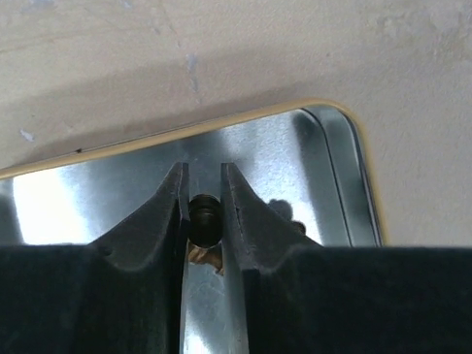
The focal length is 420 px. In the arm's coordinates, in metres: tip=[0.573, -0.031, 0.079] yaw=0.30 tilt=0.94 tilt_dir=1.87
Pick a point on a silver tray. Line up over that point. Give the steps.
Silver tray: at (72, 194)
Where the gripper would land: (206, 163)
Offset right in the picture ≈ -0.065 m
Offset up in the picture ≈ -0.015 m
Picture right, in the arm's axes = (cos(yaw), sin(yaw)) = (cos(0.30), sin(0.30)) = (0.955, 0.296)
Picture up, in the arm's axes = (-sin(yaw), cos(yaw)) = (-0.296, 0.955)
Move = offset right · picture right + offset up · picture up = -0.065 · (0.955, 0.296) + (-0.015) · (-0.296, 0.955) = (-0.058, -0.034) m
Goal = tip + move = (0.573, -0.031) + (-0.058, -0.034) = (0.515, -0.065) m
Distance to move = √((-0.058)² + (-0.034)²) = 0.067 m
Lined up before the move (within 0.02 m)? 0.067 ≥ 0.02, so no
